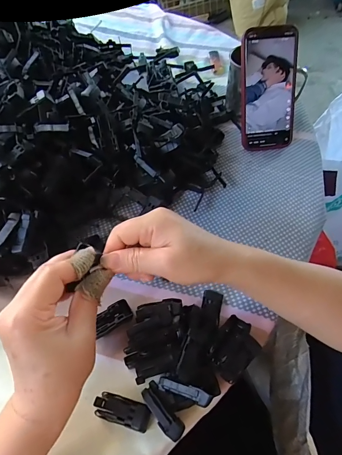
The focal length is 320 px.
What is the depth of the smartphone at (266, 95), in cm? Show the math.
Opposite edges: (269, 26), (269, 149)
Actual span parallel to the image plane: about 17.6 cm
Apparent span = 149 - 26 = 123 px
Distance = focal length * actual span / apparent span = 320 * 17.6 / 123 = 45.8 cm
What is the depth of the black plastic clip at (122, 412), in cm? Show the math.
Opposite edges: (94, 401), (149, 420)
Actual span parallel to the image plane: about 5.0 cm
Apparent span = sqrt((149 - 94)^2 + (420 - 401)^2) = 58 px
Distance = focal length * actual span / apparent span = 320 * 5.0 / 58 = 27.6 cm
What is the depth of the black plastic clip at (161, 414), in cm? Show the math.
Opposite edges: (146, 388), (179, 439)
Actual span parallel to the image plane: about 5.1 cm
Apparent span = sqrt((179 - 146)^2 + (439 - 388)^2) = 61 px
Distance = focal length * actual span / apparent span = 320 * 5.1 / 61 = 26.8 cm
